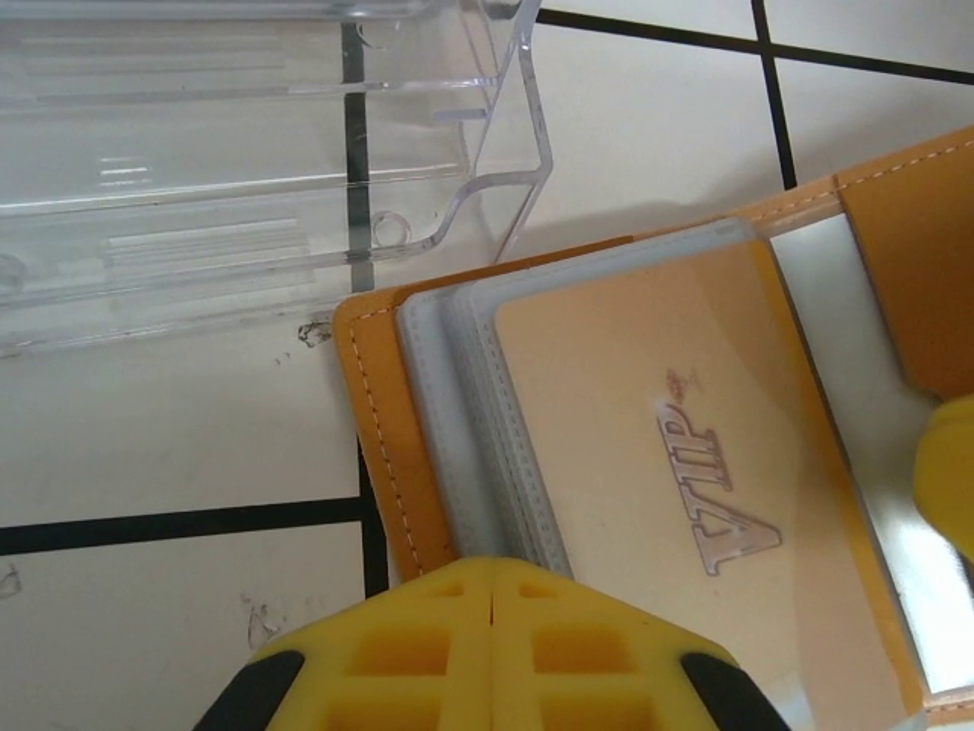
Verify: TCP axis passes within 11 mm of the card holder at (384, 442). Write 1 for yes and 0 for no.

0

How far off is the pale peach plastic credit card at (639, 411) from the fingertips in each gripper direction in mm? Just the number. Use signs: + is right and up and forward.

(+23, +24, +14)

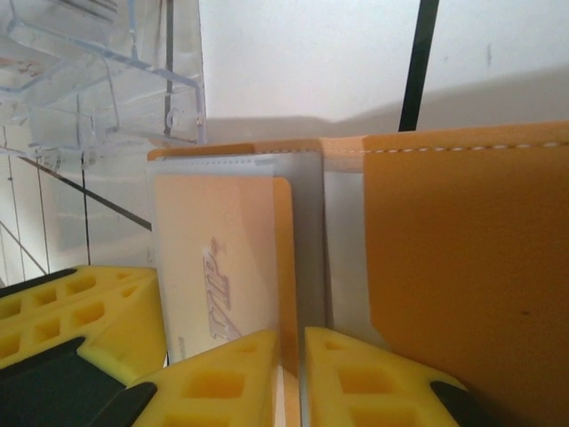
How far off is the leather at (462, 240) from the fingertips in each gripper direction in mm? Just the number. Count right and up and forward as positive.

(+31, +40, -12)

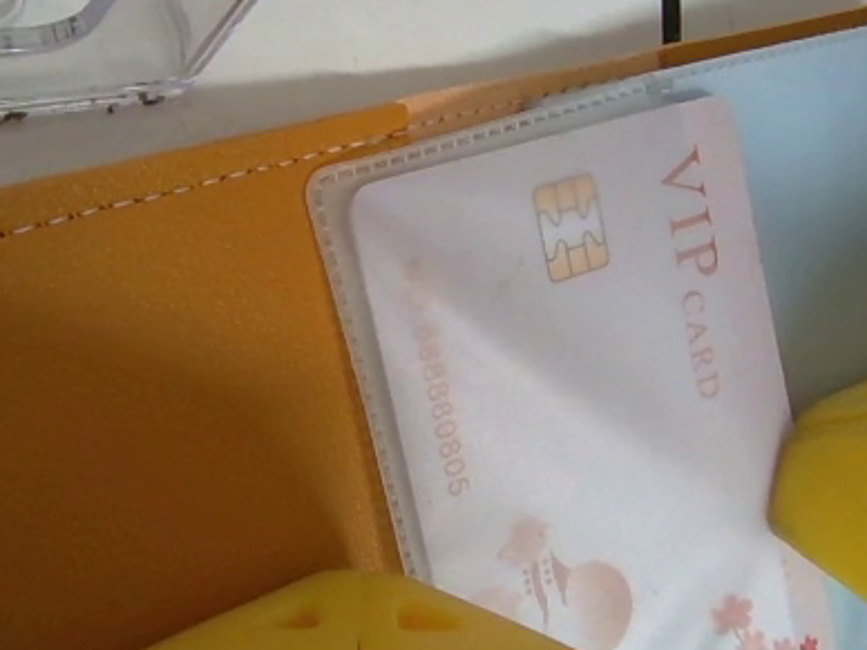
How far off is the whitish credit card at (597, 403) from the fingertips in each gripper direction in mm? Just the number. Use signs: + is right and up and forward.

(+28, +15, +18)

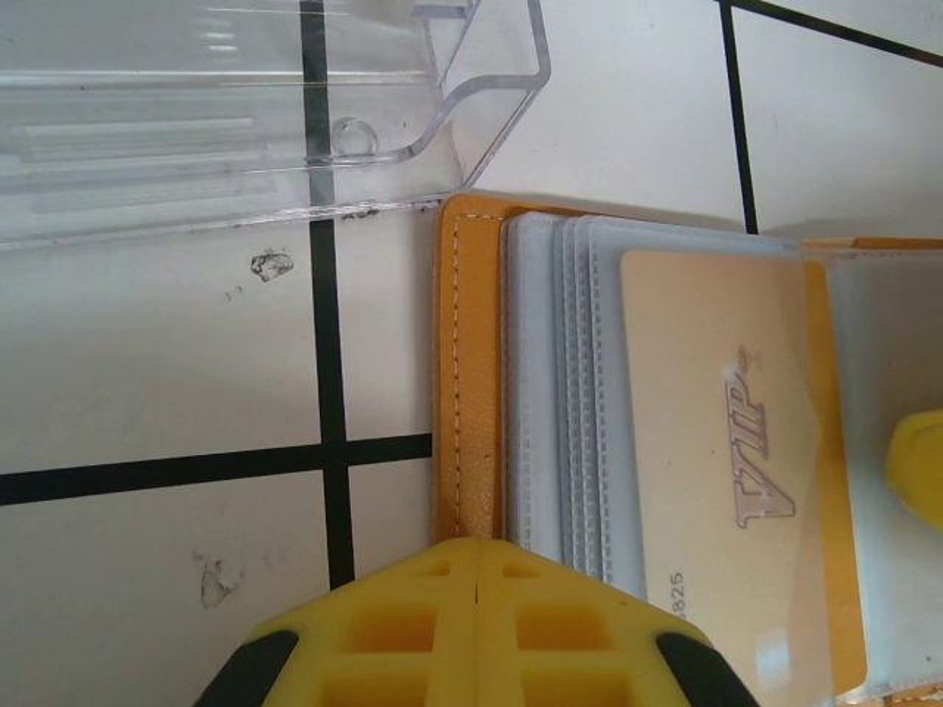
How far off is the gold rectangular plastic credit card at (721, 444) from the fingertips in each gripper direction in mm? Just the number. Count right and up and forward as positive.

(+44, +11, +19)

